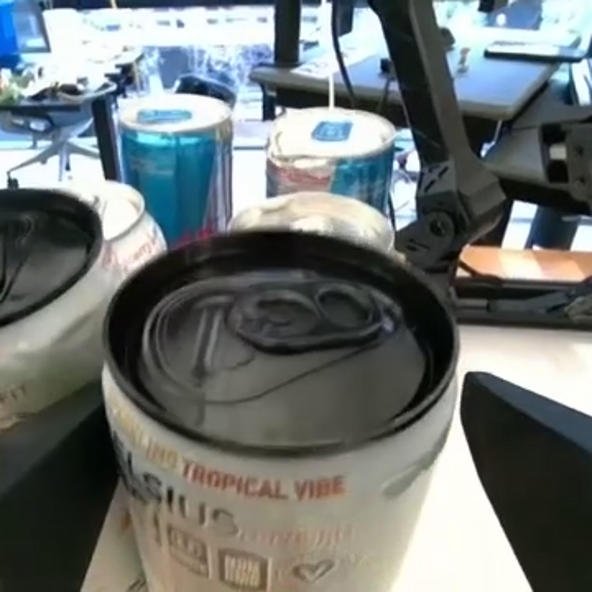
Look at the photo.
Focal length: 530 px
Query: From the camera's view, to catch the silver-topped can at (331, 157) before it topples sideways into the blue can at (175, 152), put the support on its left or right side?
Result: left
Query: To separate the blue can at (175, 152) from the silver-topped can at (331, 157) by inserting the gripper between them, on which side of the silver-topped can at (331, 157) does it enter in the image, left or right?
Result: left
